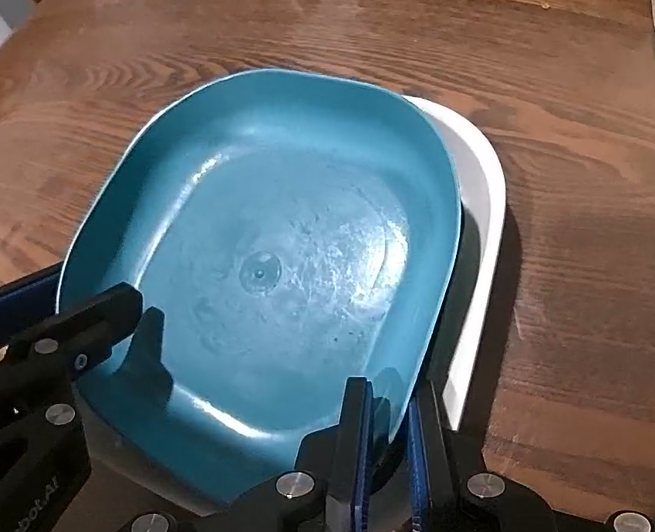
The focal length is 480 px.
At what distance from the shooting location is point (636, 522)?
5.8 centimetres

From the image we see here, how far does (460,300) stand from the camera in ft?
0.400

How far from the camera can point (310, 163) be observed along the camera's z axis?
161 mm

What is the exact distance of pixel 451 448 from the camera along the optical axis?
0.290 feet

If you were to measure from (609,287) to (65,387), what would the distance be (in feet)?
0.538

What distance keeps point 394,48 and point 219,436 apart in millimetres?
178

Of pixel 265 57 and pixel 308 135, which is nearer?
pixel 308 135

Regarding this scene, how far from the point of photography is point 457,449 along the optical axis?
0.288 feet

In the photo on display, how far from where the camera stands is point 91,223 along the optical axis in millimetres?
155

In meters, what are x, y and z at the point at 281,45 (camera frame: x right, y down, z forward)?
(-0.026, -0.111, 0.223)

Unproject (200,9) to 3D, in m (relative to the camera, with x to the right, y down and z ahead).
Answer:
(-0.084, -0.159, 0.260)

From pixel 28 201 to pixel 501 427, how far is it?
257mm

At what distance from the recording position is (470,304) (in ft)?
0.394

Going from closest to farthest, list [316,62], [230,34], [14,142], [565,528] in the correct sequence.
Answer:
[565,528] < [316,62] < [230,34] < [14,142]

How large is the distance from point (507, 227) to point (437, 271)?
4.7cm

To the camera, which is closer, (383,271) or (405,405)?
(405,405)

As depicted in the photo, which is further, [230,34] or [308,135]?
[230,34]

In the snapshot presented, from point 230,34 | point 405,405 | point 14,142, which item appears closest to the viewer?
point 405,405

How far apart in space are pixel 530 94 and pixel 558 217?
60 mm

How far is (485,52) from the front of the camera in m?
0.191

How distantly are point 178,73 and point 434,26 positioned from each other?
0.136 metres

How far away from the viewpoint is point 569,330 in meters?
0.136

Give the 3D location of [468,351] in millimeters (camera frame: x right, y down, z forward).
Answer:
(36, 22, 116)
